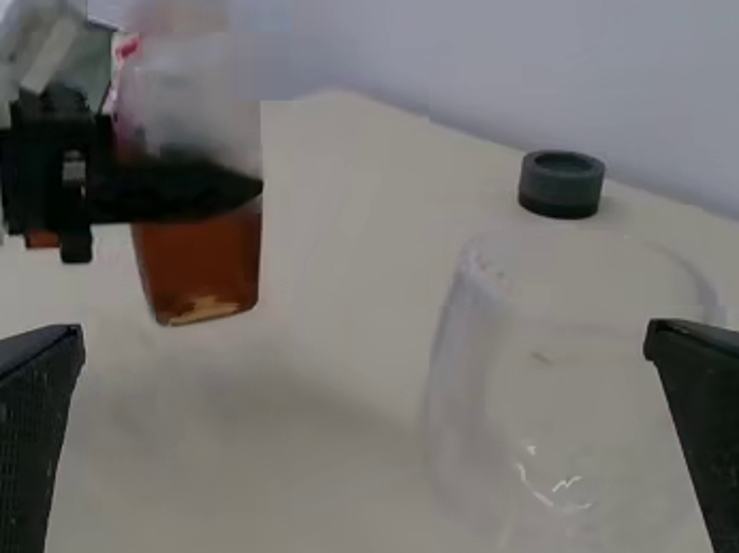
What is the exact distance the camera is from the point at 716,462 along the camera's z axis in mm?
93

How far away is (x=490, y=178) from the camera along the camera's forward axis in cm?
71.6

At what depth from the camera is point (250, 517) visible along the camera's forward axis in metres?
0.353

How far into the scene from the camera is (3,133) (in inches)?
12.20

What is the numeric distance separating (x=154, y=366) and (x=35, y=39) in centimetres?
19.4

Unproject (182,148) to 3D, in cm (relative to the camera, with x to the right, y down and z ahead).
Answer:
(-7.3, -5.0, 32.4)

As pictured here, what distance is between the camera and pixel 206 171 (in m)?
0.329

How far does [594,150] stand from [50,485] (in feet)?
2.299

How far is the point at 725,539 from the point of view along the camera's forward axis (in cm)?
9.1

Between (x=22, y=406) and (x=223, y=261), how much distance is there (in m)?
0.289

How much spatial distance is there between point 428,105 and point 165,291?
0.520 metres

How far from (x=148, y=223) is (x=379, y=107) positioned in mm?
548

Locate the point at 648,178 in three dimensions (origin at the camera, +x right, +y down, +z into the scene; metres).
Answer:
(0.227, -0.081, 0.714)

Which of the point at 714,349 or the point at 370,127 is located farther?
the point at 370,127

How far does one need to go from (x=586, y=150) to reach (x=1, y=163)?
546 mm

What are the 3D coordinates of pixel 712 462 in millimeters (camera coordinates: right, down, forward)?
(36, 20, 94)

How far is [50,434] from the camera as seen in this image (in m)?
0.087

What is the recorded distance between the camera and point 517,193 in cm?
68.1

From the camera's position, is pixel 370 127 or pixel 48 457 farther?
pixel 370 127

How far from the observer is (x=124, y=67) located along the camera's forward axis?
0.319 m
